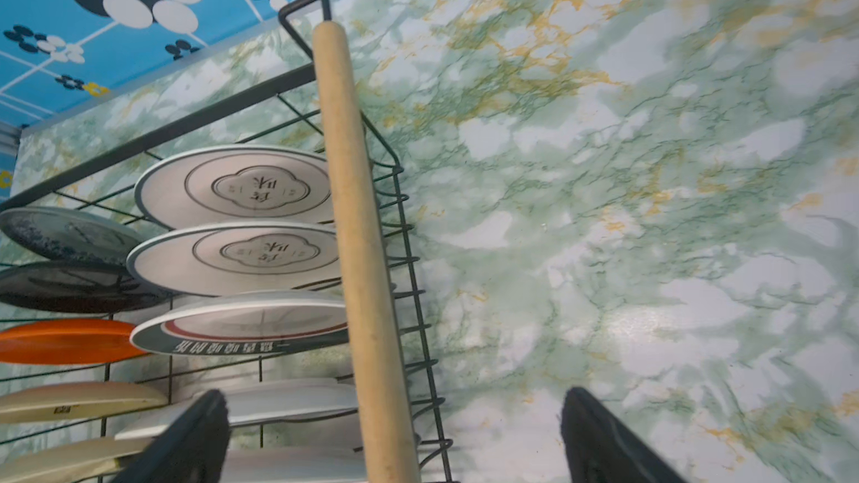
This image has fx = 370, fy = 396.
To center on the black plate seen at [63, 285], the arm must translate left.
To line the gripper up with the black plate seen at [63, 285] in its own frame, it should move 12.2 in to the left and 5.4 in down.
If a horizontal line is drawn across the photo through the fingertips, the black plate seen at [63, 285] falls above it.
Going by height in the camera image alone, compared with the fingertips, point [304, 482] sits lower.
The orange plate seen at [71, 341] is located 14.4 in from the end effector's fingertips.
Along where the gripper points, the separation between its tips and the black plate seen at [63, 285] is 8.5 in.
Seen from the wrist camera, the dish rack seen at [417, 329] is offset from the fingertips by 1.0 in to the right.
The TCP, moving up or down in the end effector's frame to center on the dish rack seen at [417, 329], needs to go 5.9 in down.
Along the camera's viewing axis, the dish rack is 12.7 in out.
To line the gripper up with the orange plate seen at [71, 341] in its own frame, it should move 10.9 in to the left and 6.3 in down.
